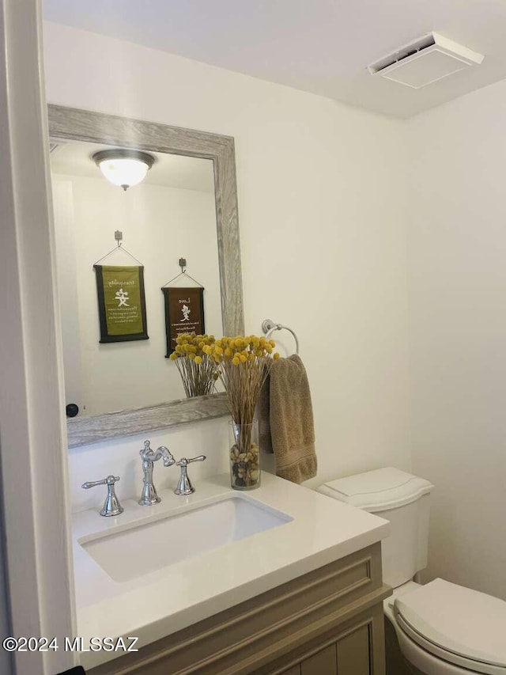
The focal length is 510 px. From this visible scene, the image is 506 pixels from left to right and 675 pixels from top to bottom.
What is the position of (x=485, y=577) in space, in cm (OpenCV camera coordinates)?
(94, 97, 208)

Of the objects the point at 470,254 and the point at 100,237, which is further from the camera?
the point at 470,254

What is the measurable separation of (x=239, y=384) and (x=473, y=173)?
1304 mm

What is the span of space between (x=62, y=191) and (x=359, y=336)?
4.21 feet

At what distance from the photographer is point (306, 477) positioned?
5.87 feet

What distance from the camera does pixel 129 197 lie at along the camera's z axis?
61.7 inches

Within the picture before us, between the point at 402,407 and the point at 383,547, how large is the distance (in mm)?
704

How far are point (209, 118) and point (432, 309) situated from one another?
1234 millimetres

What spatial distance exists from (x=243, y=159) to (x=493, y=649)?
169cm

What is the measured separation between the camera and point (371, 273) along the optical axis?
220 centimetres

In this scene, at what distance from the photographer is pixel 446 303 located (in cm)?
219

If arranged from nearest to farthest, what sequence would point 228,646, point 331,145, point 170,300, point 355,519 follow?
1. point 228,646
2. point 355,519
3. point 170,300
4. point 331,145

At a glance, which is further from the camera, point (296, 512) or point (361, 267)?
point (361, 267)

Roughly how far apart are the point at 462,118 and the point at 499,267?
0.63m

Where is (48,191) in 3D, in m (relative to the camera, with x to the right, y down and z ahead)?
(-0.21, -0.15, 0.52)

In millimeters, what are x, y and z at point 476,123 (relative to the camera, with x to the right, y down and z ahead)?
(884, -845, 2035)

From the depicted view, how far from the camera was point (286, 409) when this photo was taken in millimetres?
1755

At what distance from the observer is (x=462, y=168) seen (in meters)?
2.09

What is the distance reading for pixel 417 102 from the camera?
6.93 feet

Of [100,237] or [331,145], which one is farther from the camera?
[331,145]

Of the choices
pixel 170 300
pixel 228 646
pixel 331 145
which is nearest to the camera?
pixel 228 646

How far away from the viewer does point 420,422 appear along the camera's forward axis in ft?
7.64

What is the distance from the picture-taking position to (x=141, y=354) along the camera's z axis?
159cm
